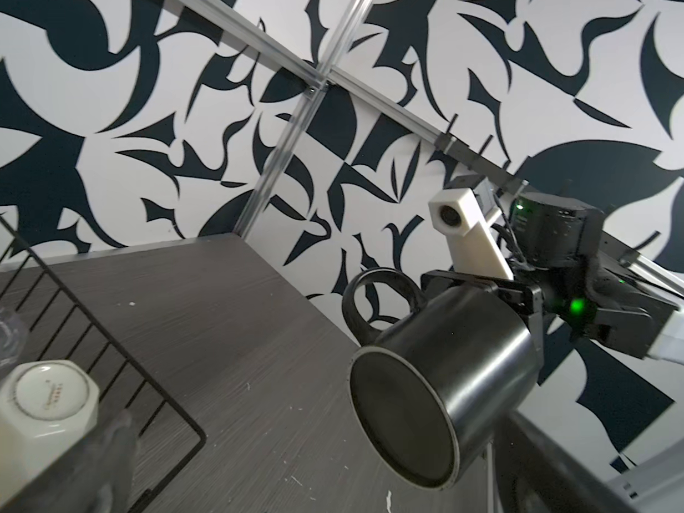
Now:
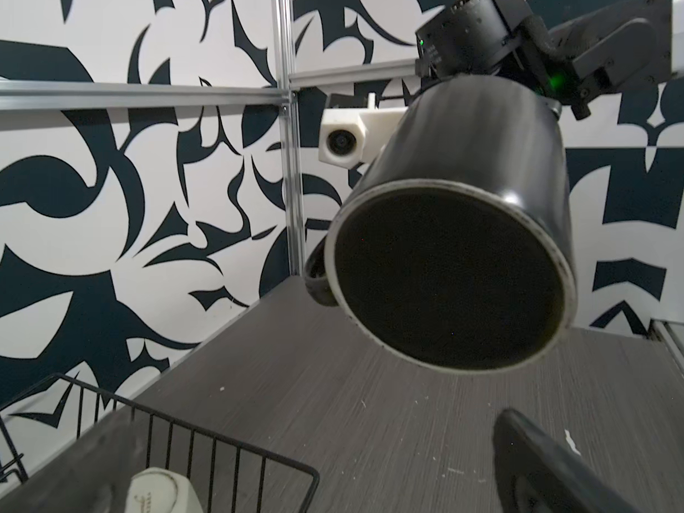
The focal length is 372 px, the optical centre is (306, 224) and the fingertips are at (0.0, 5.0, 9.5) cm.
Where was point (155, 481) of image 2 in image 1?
[70, 376]
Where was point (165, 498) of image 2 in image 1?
[74, 396]
